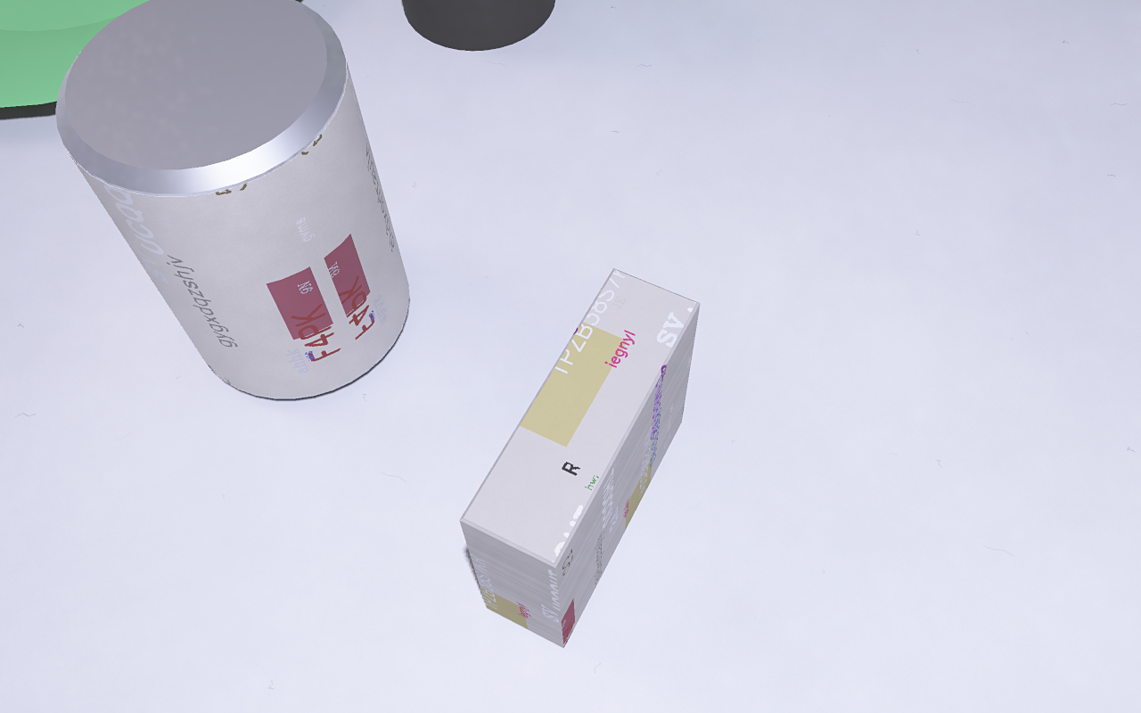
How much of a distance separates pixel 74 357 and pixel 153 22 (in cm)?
13.1

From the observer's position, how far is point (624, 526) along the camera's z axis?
300mm

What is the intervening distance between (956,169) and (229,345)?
266 millimetres

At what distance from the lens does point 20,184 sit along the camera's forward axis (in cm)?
38.3

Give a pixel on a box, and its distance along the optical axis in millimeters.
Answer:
(582, 457), 242 millimeters

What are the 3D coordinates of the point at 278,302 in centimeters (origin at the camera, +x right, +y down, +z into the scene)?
(-8.2, -1.5, 28.3)

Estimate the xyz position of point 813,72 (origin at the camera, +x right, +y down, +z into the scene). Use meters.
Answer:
(0.098, -0.114, 0.404)

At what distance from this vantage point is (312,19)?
0.265 m

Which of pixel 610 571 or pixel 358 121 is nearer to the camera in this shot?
pixel 358 121

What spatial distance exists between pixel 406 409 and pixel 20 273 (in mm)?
155

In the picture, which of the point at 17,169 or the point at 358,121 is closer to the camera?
the point at 358,121

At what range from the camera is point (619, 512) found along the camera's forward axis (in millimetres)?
280

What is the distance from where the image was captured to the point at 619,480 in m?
0.260

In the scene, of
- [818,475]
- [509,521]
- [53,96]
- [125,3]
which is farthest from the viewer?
[125,3]

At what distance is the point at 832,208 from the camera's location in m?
0.368

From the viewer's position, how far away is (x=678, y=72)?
0.406 meters

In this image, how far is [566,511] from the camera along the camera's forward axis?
0.235 m

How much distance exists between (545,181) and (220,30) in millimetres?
142
